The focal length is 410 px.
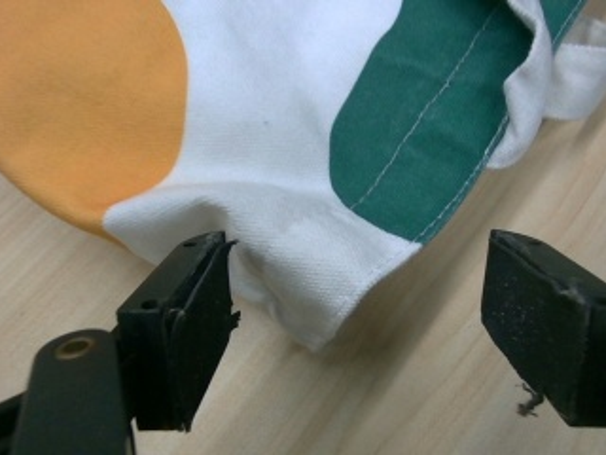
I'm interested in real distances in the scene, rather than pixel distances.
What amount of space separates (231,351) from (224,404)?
1.7 cm

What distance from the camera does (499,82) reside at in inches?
6.33

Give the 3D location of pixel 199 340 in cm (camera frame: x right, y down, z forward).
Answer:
(-1.9, 2.1, 7.8)

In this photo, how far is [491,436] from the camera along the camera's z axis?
4.88 inches

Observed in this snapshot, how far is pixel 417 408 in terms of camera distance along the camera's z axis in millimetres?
129

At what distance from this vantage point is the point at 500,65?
0.534 ft

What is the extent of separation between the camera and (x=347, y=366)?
13.6cm

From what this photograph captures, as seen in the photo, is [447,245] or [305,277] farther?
[447,245]

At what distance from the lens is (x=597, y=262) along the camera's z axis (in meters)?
0.14

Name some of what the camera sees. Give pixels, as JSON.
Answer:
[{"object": "bag", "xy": [303, 143]}]

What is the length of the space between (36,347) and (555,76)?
0.22m

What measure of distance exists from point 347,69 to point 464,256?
0.09 m

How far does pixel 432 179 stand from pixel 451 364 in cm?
6.5

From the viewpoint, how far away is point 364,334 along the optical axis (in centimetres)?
13.9

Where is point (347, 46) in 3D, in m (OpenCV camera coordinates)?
(0.019, -0.077, 0.173)

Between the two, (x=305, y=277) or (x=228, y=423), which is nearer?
(x=305, y=277)

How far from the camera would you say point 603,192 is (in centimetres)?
14.8

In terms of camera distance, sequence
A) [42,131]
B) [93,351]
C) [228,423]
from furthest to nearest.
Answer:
[42,131] > [228,423] > [93,351]
